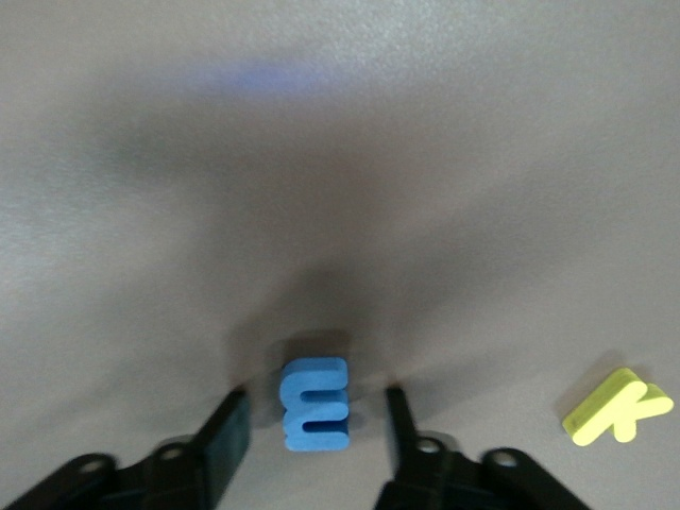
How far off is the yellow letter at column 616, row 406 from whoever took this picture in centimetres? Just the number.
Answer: 14.4
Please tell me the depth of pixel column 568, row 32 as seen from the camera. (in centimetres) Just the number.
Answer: 10.6
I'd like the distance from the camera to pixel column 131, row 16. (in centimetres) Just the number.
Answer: 10.3
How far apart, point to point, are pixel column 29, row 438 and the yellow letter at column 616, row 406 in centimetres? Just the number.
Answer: 21.4
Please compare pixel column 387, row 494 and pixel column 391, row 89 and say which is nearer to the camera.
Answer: pixel column 387, row 494
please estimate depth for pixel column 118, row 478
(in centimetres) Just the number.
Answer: 10.6
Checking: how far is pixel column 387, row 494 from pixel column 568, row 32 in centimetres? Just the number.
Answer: 12.2
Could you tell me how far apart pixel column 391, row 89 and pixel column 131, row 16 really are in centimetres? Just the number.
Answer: 6.9
